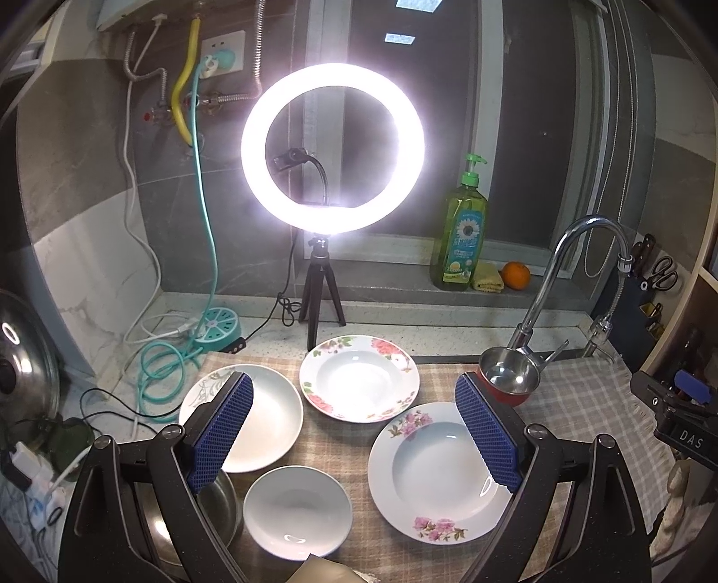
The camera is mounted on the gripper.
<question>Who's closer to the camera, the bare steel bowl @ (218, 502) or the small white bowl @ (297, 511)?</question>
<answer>the bare steel bowl</answer>
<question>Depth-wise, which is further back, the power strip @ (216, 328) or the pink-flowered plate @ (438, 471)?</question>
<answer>the power strip</answer>
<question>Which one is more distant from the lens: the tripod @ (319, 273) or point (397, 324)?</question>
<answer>point (397, 324)</answer>
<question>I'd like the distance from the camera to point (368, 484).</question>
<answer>26.5 centimetres</answer>
